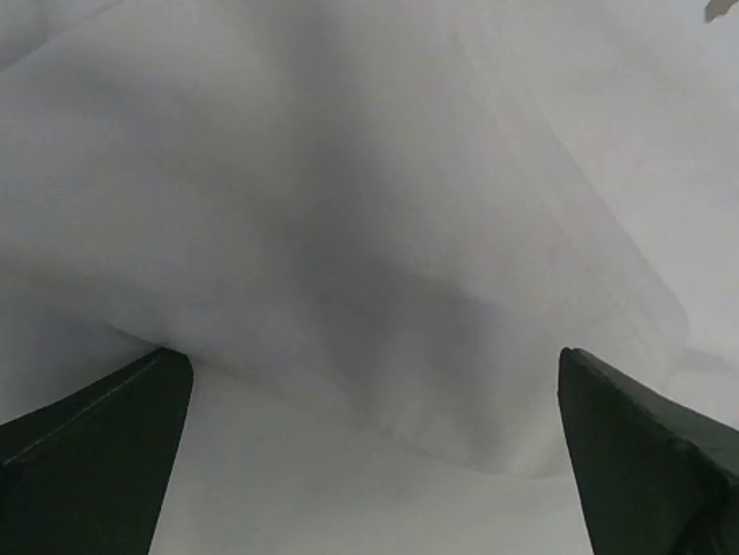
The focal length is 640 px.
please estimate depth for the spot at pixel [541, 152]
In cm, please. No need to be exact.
17 centimetres
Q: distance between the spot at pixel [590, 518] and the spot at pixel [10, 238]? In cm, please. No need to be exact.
13 centimetres
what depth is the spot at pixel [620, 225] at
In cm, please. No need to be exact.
19 centimetres
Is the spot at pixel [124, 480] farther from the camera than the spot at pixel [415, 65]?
nope
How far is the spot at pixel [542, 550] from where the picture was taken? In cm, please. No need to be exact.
23 centimetres
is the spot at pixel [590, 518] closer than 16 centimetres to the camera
yep
